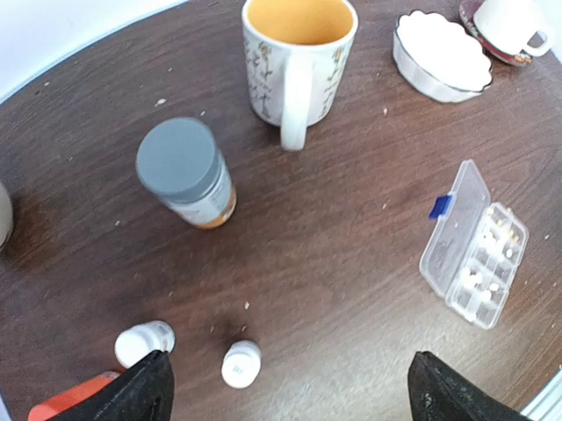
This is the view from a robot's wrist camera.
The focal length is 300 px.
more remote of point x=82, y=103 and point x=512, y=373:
Point x=82, y=103.
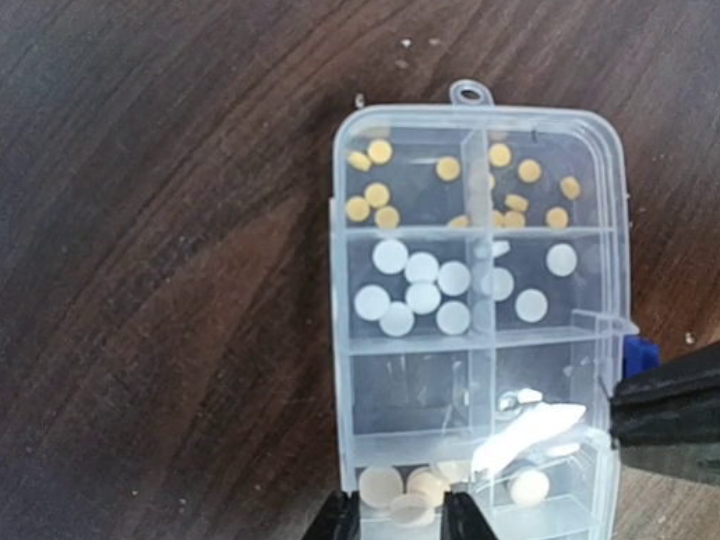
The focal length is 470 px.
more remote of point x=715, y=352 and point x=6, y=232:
Point x=6, y=232.
